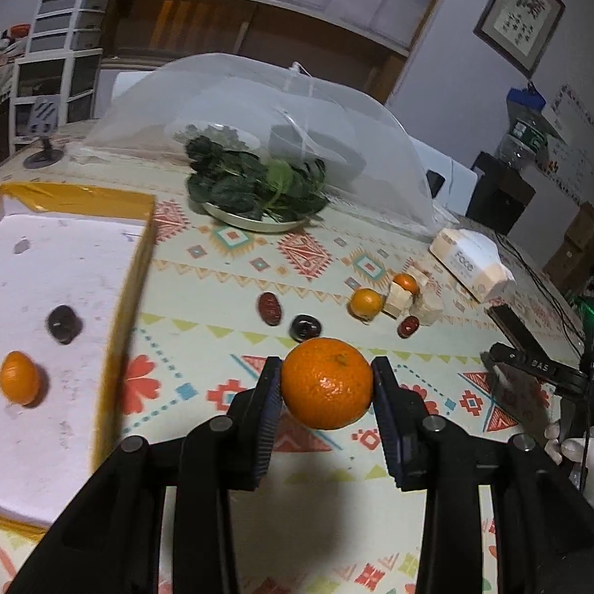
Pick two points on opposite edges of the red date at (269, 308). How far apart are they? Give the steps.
Physical span ≈ 3.2 cm
Edge pixels: (263, 293), (276, 325)
Apparent span = √((276 − 263)² + (325 − 293)²) = 35 px
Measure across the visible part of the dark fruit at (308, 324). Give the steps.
Physical span ≈ 2.8 cm
Edge pixels: (289, 332), (319, 321)
Apparent span = √((319 − 289)² + (332 − 321)²) = 32 px
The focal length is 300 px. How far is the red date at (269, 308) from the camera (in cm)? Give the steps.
Depth = focal length × physical span / apparent span = 300 × 3.2 / 35 = 27.4 cm
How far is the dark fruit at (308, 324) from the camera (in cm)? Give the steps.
Depth = focal length × physical span / apparent span = 300 × 2.8 / 32 = 26.2 cm
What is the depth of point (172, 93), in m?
0.404
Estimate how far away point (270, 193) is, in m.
0.375
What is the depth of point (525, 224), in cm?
199.6
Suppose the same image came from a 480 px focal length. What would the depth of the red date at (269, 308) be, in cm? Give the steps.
Depth = focal length × physical span / apparent span = 480 × 3.2 / 35 = 43.9 cm
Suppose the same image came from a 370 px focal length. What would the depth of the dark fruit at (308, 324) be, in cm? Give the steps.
Depth = focal length × physical span / apparent span = 370 × 2.8 / 32 = 32.4 cm
